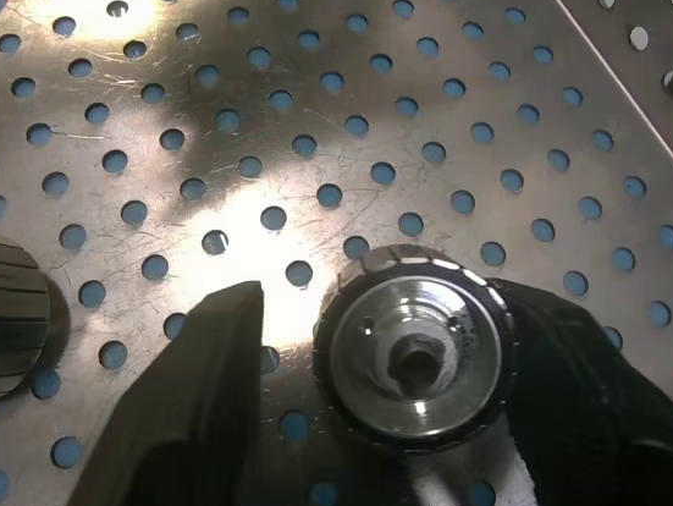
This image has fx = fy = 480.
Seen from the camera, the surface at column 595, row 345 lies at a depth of 7.5 cm.
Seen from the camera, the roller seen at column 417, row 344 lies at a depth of 8.8 cm.
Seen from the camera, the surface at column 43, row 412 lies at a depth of 10.5 cm.
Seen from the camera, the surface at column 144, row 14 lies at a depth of 14.2 cm.
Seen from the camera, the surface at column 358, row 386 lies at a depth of 9.0 cm.
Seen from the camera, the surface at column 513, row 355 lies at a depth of 8.7 cm.
